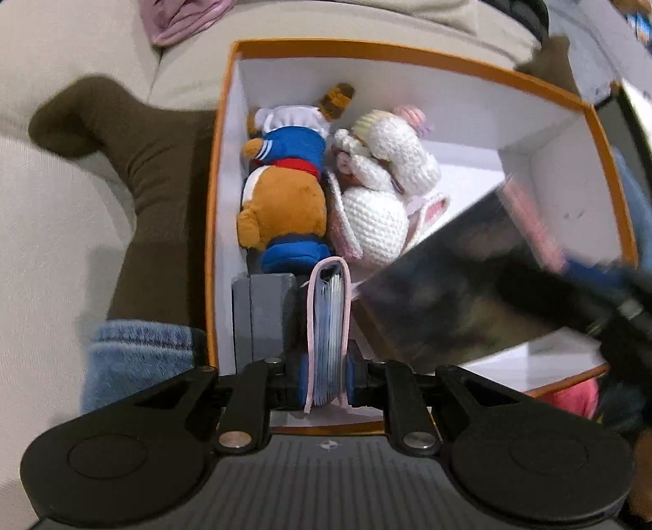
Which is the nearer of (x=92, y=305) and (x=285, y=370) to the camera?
(x=285, y=370)

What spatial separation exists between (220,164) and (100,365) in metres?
0.130

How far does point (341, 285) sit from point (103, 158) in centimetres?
27.7

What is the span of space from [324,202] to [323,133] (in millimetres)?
54

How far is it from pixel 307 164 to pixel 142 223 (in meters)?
0.121

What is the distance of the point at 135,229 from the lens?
19.2 centimetres

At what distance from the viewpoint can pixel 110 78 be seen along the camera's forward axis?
0.588 ft

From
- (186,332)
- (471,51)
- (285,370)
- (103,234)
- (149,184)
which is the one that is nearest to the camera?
(285,370)

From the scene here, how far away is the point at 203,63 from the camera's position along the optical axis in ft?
0.889

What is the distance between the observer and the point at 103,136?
0.202 metres

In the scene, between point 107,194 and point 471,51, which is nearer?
point 107,194

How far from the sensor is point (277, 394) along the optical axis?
9.1 cm

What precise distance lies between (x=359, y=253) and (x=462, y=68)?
15.4 centimetres

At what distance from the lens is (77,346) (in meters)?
0.189

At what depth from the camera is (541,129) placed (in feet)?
0.738

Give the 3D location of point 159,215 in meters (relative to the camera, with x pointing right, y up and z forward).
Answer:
(-0.115, 0.035, 0.195)

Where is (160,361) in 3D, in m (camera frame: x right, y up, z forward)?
(-0.094, -0.054, 0.155)

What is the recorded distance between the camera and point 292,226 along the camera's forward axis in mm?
190

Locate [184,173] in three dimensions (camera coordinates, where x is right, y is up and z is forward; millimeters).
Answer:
(-105, 69, 210)

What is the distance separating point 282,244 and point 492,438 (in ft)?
0.498

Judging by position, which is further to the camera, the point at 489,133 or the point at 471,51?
the point at 471,51

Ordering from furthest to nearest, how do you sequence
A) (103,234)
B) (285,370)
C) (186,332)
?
(103,234) > (186,332) > (285,370)

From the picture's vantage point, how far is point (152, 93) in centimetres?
26.8
